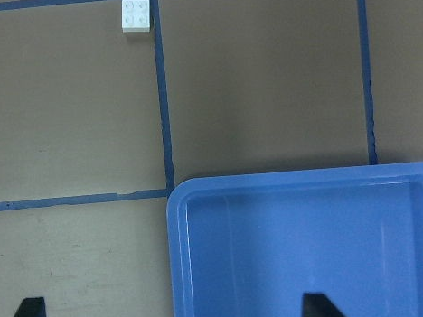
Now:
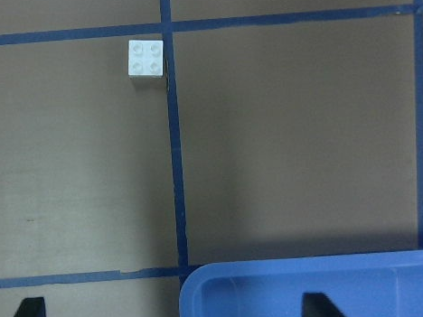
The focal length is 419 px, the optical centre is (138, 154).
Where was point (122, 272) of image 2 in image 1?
[119, 194]
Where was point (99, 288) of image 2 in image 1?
[100, 208]
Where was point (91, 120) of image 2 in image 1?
[92, 67]
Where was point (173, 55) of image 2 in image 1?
[158, 14]
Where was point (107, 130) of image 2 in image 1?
[105, 75]
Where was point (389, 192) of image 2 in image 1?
[341, 124]
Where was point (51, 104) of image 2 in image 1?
[59, 54]
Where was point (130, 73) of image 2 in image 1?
[123, 27]
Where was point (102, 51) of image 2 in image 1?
[101, 11]
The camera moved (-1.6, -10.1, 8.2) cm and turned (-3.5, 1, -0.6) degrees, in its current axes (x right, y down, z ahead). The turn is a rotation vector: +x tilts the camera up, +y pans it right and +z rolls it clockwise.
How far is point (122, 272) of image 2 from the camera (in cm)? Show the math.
Match in image 1: (119, 194)
Lens distortion: small
Corrected for the turn = (119, 194) rotated by (3.5, -1, 0.6) degrees = (111, 168)
Disparity in y = 168 - 272 = -104 px
Pixels from centre = 168 - 154 = 14 px
Depth = (focal length · move down - pixels from centre · move ahead) / disparity = (419 · (-10.1) - 14 · 8.2) / (-104) = (-4231.9 - 114.8) / (-104) = -4346.7 / (-104) = 41.8 cm
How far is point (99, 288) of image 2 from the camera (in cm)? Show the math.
Match in image 1: (100, 208)
Lens distortion: small
Corrected for the turn = (100, 208) rotated by (3.5, -1, 0.6) degrees = (92, 182)
Disparity in y = 182 - 288 = -106 px
Pixels from centre = 182 - 154 = 28 px
Depth = (focal length · move down - pixels from centre · move ahead) / disparity = (419 · (-10.1) - 28 · 8.2) / (-106) = (-4231.9 - 229.6) / (-106) = -4461.5 / (-106) = 42.1 cm
